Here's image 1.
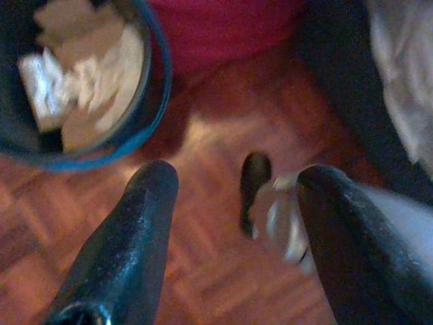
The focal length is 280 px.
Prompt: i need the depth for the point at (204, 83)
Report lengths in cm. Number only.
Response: 62.7

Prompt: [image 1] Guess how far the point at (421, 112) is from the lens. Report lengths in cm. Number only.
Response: 39.5

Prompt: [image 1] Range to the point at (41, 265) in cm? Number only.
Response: 61.1

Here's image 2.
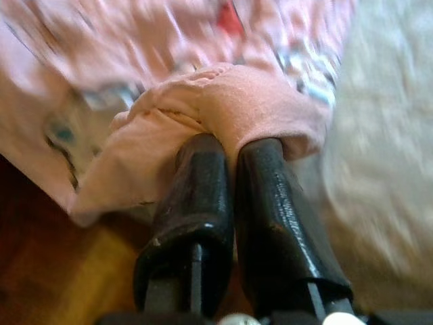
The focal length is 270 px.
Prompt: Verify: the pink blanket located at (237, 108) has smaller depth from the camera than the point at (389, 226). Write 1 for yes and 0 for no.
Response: 1

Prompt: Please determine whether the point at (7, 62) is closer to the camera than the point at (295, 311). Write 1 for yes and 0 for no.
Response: 0

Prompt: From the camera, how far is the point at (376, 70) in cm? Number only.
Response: 52.6

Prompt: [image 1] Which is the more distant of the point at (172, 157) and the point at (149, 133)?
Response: point at (172, 157)

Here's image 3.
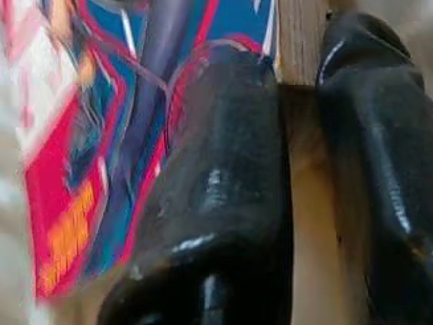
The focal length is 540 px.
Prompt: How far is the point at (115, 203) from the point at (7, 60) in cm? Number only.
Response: 8.4

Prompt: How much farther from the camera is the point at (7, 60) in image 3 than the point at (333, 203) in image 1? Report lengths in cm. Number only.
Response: 14.1

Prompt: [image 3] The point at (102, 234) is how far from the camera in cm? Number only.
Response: 17.5

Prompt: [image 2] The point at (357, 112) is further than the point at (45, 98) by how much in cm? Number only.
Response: 9.1

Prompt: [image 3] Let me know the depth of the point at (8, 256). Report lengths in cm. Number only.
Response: 20.1

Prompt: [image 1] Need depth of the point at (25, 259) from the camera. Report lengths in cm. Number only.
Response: 61.1

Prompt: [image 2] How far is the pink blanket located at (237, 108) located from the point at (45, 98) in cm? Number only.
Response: 38.3

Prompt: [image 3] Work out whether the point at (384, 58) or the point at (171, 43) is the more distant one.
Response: point at (171, 43)

